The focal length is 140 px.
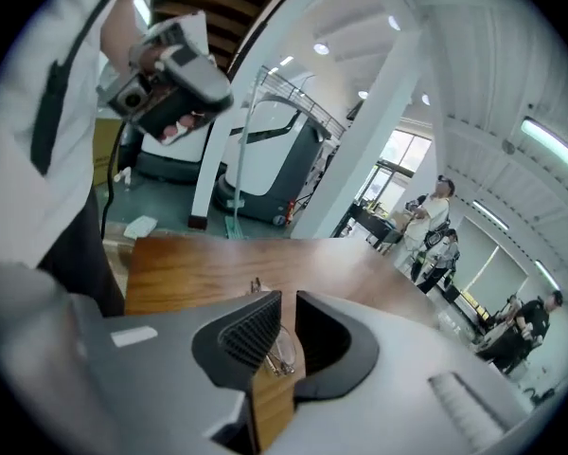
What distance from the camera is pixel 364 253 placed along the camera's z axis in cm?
64.0

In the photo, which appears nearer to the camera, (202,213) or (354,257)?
(354,257)

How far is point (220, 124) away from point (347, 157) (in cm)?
84.7

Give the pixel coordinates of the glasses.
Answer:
[280, 353]

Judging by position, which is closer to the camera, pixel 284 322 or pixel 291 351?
pixel 291 351

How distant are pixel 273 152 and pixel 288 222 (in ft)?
2.230

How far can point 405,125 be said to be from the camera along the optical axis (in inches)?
153.43

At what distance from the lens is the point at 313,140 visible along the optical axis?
1075 millimetres

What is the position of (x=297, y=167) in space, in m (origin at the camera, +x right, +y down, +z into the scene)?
(0.117, -0.520, 1.167)

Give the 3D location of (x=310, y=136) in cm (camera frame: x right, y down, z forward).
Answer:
(22.1, -75.2, 104.6)

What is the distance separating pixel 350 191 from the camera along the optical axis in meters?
0.969

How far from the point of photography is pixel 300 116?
927 millimetres

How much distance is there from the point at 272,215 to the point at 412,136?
684.7cm

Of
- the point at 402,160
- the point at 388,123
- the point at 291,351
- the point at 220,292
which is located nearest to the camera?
the point at 291,351

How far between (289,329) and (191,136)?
1.515 metres

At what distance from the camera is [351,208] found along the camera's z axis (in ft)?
4.725

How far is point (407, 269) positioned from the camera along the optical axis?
1425 mm

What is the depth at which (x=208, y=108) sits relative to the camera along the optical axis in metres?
0.093
